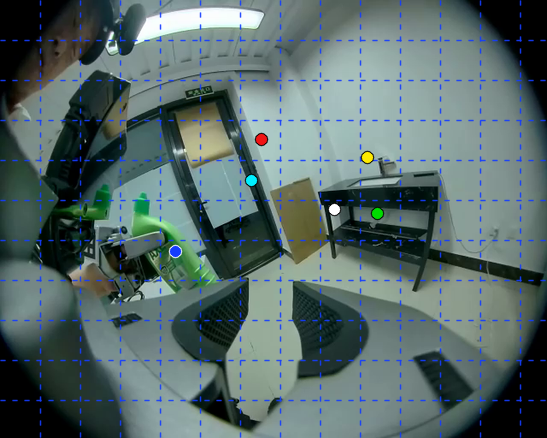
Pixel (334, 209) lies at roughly 151 cm from the camera.
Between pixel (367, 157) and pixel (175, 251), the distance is 158 cm.
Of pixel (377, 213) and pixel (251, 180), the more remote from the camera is pixel (251, 180).
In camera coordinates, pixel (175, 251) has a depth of 19 cm.
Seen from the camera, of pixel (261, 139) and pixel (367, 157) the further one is pixel (261, 139).
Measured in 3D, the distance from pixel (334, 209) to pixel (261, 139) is 121 cm.
